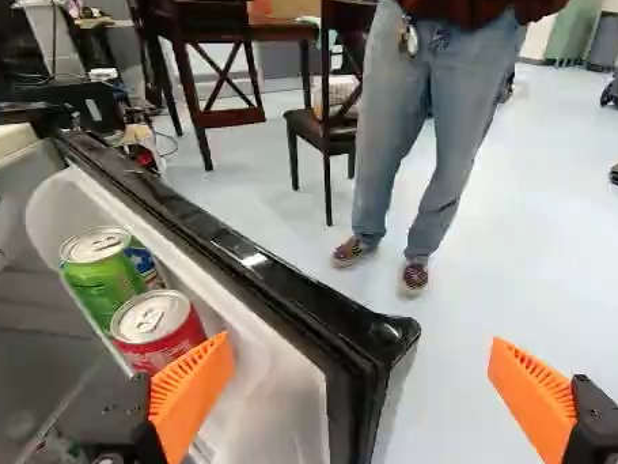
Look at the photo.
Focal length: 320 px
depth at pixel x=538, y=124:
9.6 feet
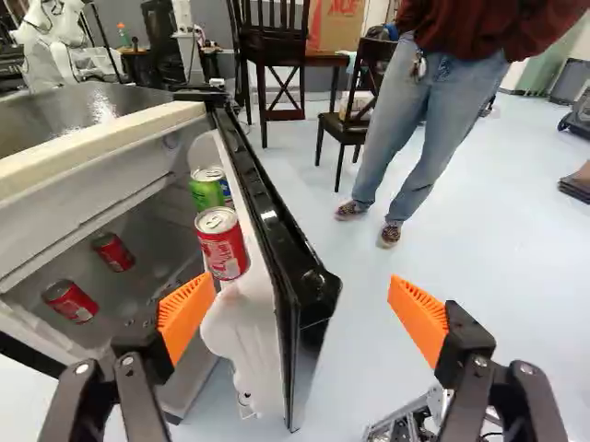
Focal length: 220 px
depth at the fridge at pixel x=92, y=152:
0.9 feet
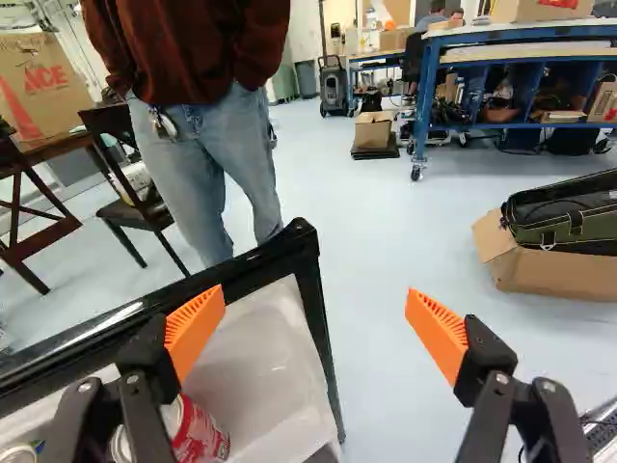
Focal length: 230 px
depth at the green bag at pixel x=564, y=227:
2.5 feet
